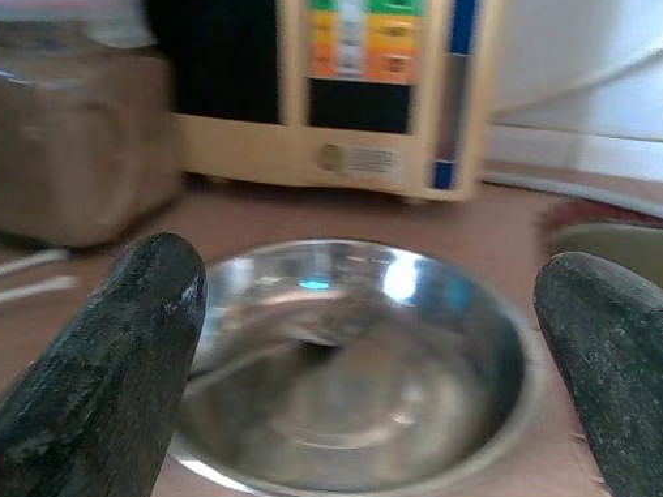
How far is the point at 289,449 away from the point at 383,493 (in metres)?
0.054

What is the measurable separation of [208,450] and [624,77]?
45.9 centimetres

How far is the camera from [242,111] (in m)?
0.363

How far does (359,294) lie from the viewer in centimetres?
27.0

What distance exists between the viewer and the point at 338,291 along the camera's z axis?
0.272m

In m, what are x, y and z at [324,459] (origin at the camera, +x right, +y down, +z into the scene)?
(-0.003, 0.081, 0.200)

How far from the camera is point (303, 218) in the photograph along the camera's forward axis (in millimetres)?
380

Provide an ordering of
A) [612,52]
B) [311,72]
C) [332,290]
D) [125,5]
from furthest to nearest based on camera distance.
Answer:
[612,52], [311,72], [125,5], [332,290]

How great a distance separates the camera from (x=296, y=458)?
0.652ft

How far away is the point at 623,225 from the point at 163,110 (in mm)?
359

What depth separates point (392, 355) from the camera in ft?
0.816

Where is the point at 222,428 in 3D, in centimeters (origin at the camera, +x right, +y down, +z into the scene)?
(-4.2, 6.9, 20.3)

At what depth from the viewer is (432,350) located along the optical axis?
25.0 cm

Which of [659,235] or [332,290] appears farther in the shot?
[659,235]

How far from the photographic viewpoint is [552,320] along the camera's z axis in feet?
0.307

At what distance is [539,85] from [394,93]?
204 mm

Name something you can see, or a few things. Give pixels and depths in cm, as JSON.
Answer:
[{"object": "bowl", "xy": [351, 377], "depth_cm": 23.7}]

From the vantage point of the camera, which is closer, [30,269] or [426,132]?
[30,269]
